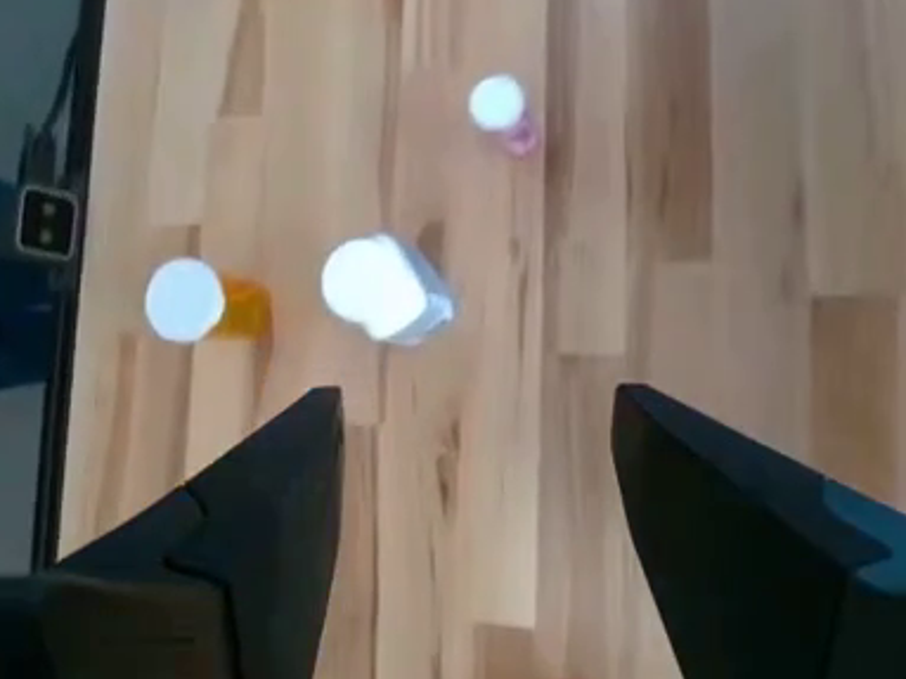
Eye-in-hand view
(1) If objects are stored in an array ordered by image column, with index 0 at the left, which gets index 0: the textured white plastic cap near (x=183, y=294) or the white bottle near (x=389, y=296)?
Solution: The textured white plastic cap
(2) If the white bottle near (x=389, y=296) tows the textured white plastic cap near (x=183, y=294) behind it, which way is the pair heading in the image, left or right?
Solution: Right
